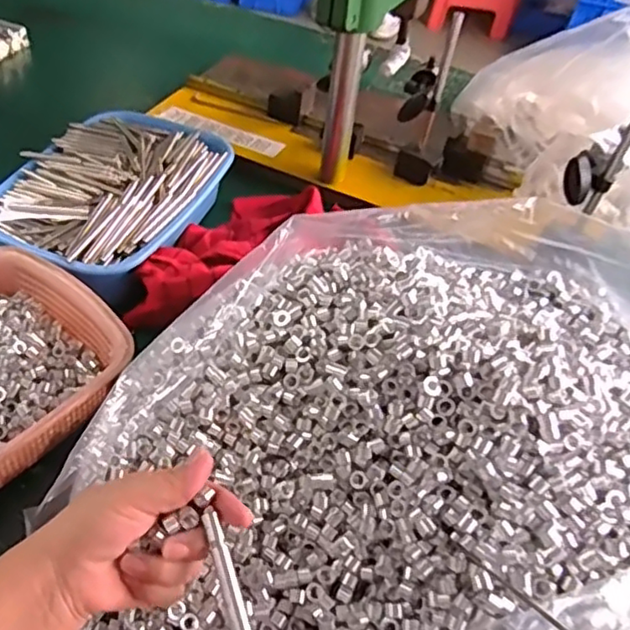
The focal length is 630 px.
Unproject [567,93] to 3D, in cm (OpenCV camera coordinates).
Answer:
(26.6, -24.4, 78.6)

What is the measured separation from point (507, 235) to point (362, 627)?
345mm

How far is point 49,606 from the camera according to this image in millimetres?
334

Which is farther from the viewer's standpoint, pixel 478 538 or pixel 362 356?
pixel 362 356

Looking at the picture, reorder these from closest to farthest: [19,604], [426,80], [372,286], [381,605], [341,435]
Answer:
[19,604]
[381,605]
[341,435]
[372,286]
[426,80]

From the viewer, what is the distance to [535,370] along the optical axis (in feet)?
1.529

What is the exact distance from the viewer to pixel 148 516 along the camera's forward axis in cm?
36.2

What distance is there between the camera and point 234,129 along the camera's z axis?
0.863 m

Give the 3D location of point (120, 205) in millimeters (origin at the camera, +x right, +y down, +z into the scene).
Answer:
(-204, -114, 627)

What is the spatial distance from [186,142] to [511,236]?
371mm

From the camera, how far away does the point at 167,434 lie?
0.452 m

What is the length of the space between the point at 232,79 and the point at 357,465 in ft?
2.239

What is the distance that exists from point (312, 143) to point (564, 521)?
573 millimetres

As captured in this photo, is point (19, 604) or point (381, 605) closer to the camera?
point (19, 604)

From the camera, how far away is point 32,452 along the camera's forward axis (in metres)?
0.471

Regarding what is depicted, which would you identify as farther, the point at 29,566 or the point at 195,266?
the point at 195,266

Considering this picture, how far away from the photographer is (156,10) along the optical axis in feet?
4.129

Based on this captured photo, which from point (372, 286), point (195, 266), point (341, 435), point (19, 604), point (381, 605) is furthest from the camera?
point (195, 266)

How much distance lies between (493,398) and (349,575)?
154 millimetres

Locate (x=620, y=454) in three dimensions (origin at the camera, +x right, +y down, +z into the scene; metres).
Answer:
(0.194, 0.094, 0.466)

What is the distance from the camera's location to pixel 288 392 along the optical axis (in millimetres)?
470

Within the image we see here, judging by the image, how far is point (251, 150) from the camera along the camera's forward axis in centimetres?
83.3

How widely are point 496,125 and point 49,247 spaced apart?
538mm
